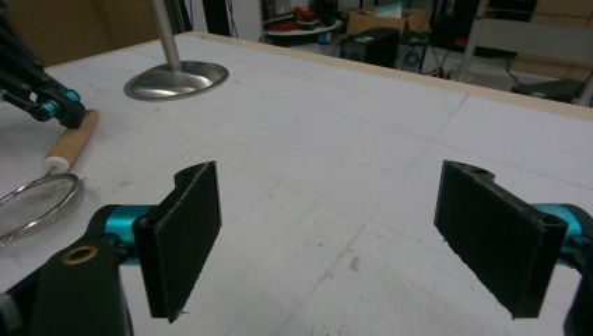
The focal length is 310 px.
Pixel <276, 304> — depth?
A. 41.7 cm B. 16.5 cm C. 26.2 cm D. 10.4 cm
B

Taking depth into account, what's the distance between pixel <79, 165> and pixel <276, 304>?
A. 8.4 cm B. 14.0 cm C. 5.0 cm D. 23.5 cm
D

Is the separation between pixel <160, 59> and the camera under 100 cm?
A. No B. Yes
B

